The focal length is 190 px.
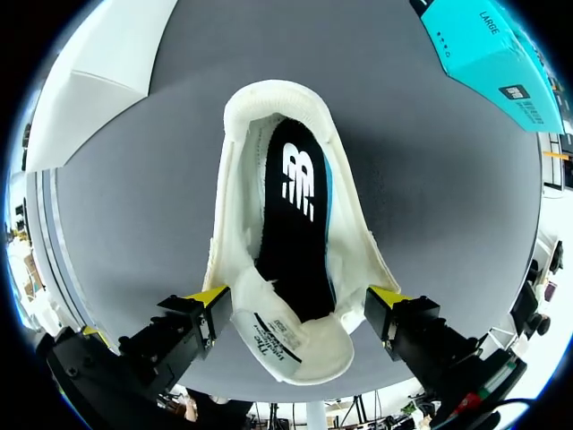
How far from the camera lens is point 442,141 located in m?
0.171

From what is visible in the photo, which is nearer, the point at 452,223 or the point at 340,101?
the point at 340,101

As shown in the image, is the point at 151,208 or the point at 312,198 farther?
the point at 151,208

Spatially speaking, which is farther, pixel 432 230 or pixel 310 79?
pixel 432 230

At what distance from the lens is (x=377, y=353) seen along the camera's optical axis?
0.260 meters

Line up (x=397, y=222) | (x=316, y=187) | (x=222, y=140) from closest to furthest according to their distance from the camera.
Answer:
(x=316, y=187) < (x=222, y=140) < (x=397, y=222)

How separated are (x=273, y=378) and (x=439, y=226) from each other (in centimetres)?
39.6

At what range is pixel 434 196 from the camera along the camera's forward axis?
0.619 ft

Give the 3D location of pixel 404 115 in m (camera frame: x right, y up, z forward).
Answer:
(0.119, 0.119, 0.164)

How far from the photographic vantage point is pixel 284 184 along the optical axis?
153 mm

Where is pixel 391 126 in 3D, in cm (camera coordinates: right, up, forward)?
(10.0, 10.2, 16.8)

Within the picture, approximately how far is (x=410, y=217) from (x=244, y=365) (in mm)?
365

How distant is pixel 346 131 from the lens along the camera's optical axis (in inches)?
6.68

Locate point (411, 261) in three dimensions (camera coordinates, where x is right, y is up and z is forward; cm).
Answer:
(14.6, -5.3, 21.0)

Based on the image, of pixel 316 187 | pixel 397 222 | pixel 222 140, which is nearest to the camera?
pixel 316 187

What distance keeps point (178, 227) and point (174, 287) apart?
0.096 m

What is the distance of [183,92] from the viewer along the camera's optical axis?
0.149m

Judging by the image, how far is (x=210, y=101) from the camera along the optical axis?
156 millimetres

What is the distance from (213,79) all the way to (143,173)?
14.2 centimetres

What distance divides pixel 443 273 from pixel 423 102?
0.245 meters

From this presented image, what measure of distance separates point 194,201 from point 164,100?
0.453ft

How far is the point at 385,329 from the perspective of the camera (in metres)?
0.076

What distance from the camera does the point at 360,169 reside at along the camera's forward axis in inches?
7.09
